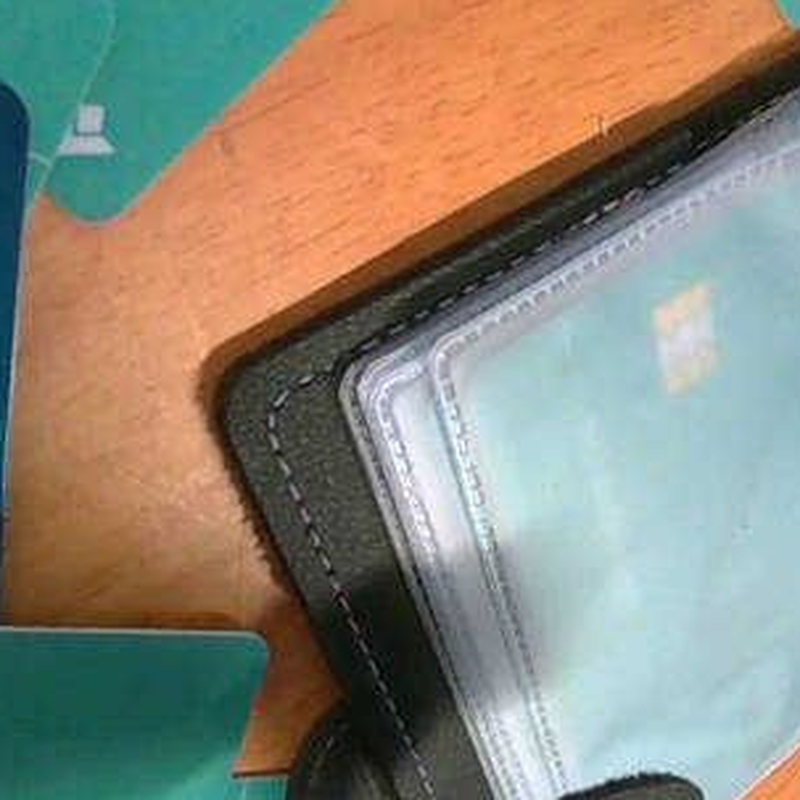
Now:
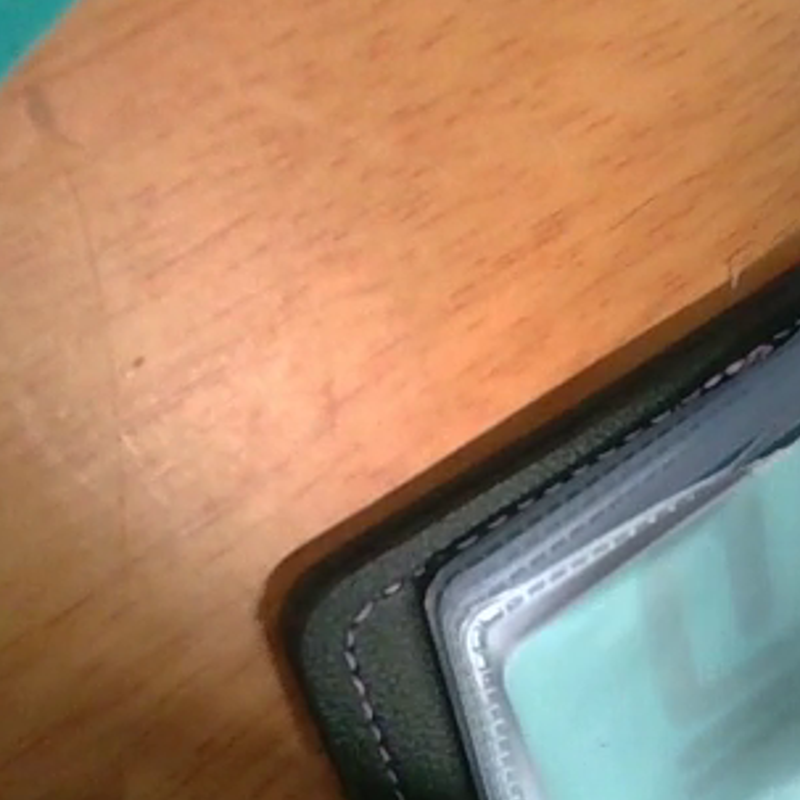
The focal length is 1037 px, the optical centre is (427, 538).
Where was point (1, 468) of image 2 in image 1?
[181, 375]
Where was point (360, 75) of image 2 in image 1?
[423, 131]
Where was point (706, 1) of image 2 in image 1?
[661, 89]
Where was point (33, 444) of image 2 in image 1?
[202, 361]
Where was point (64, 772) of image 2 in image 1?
[197, 605]
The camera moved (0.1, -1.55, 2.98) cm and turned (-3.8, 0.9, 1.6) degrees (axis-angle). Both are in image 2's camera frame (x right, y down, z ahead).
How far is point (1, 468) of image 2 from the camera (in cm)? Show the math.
In image 1: (181, 375)
Lens distortion: small
With the camera's turn undone = (181, 375) rotated by (3.8, -0.9, -1.6) degrees = (155, 310)
Parallax in y = 310 − 468 = -158 px
Pixels from centre = 310 − 538 = -228 px
Depth = (focal length × move down − pixels from centre × move ahead) ÷ parallax = (1037 × (-1.55) − (-228) × 2.98) ÷ (-158) = (-1607.35 − (-679.44)) ÷ (-158) = -927.91 ÷ (-158) = 5.9 cm
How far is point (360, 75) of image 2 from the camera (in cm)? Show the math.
In image 1: (423, 131)
Lens distortion: small
With the camera's turn undone = (423, 131) rotated by (3.8, -0.9, -1.6) degrees = (394, 50)
Parallax in x = 394 − 360 = 34 px
Pixels from centre = 394 − 427 = -33 px
Depth = (focal length × move right − pixels from centre × move ahead) ÷ parallax = (1037 × 0.1 − (-33) × 2.98) ÷ 34 = (103.7 − (-98.34)) ÷ 34 = 202.04 ÷ 34 = 5.9 cm
